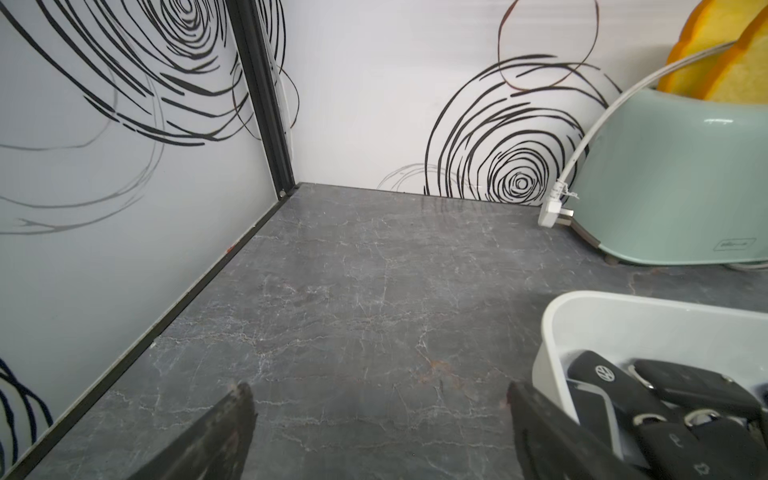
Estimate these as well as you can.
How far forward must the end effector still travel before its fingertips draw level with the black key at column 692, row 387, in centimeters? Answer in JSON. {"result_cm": 6.5}
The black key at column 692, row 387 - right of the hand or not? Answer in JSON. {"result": true}
